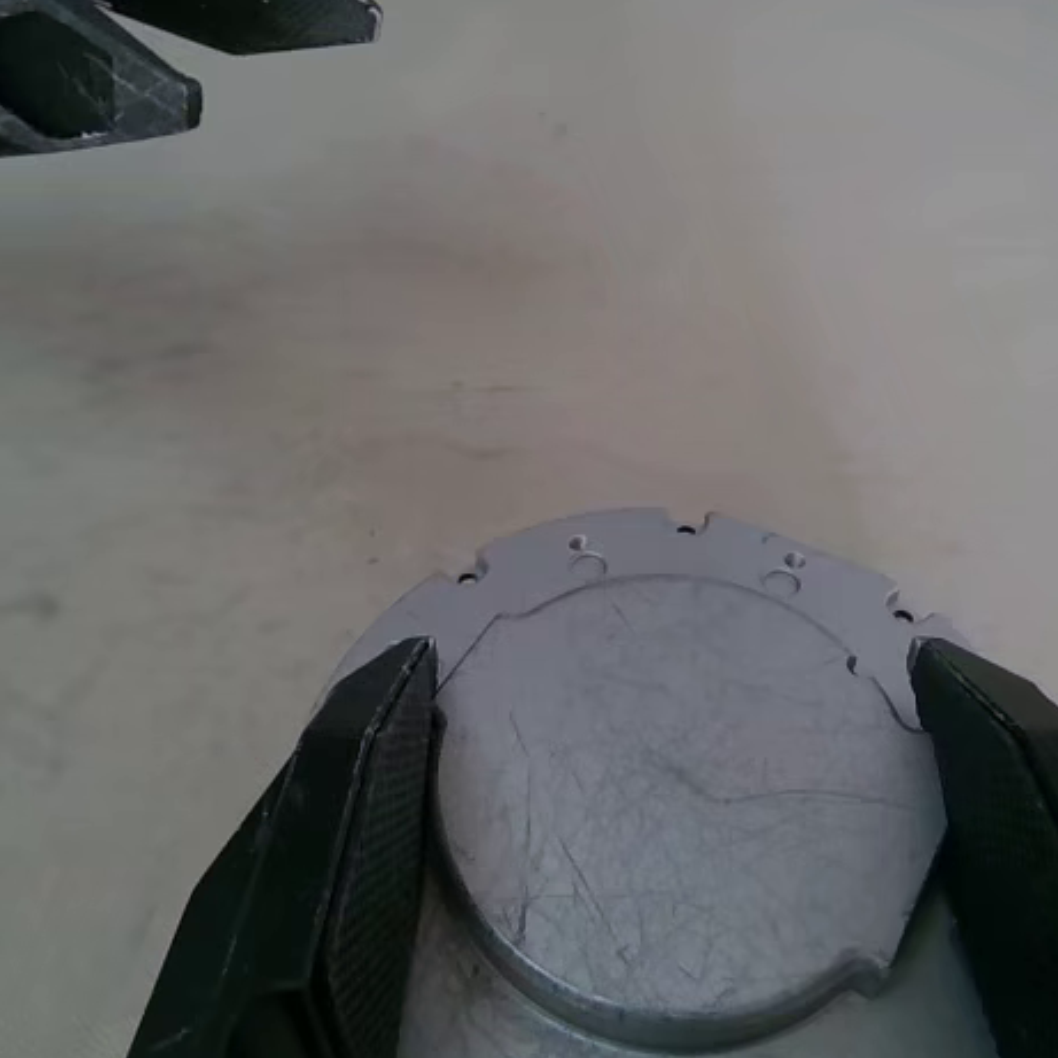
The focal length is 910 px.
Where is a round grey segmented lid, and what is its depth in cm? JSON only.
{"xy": [689, 806], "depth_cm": 9.3}
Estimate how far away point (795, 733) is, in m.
0.098
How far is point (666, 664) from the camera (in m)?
0.104
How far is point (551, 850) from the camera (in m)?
0.090
